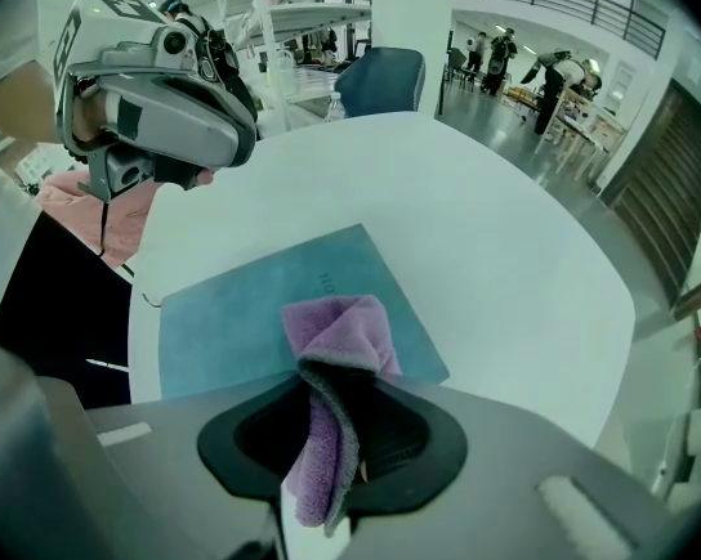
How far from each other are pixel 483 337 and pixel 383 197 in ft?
0.582

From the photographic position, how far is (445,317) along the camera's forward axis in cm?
14.9

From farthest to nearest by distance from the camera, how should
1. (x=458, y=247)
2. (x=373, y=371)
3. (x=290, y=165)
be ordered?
(x=290, y=165)
(x=458, y=247)
(x=373, y=371)

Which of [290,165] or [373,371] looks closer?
[373,371]

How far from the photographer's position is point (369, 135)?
1.014 ft

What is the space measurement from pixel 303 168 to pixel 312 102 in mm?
2511

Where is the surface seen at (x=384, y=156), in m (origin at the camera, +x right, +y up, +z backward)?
(0.055, 0.190, -0.269)

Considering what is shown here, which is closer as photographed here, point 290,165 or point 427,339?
point 427,339

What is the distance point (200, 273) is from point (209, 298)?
0.038 m

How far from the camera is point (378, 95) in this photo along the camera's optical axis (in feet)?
1.824

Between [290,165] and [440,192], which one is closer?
[440,192]

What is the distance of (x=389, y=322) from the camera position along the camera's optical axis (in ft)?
0.464

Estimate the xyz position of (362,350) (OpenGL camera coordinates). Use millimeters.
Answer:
(6, -33, -88)

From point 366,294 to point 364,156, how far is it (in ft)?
0.761

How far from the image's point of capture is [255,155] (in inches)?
11.20

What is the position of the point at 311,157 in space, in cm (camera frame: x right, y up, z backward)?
(-5.9, 19.2, -26.9)

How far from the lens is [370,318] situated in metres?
0.109

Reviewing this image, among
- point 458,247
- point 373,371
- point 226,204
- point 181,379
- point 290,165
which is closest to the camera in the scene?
point 373,371

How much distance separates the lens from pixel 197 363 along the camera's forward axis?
122 mm

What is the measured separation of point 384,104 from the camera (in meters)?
0.563

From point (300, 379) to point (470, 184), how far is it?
1.004 feet

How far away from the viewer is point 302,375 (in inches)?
3.32

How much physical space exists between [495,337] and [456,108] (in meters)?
3.128
